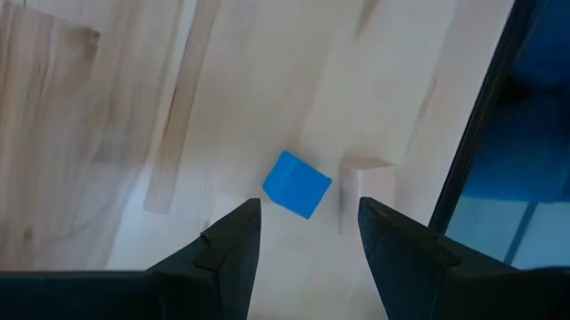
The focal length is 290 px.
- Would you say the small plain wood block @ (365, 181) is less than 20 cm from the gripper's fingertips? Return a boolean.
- true
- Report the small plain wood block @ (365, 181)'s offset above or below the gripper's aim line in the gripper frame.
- down by 3.1 cm
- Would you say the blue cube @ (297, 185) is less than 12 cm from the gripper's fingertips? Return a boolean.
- true
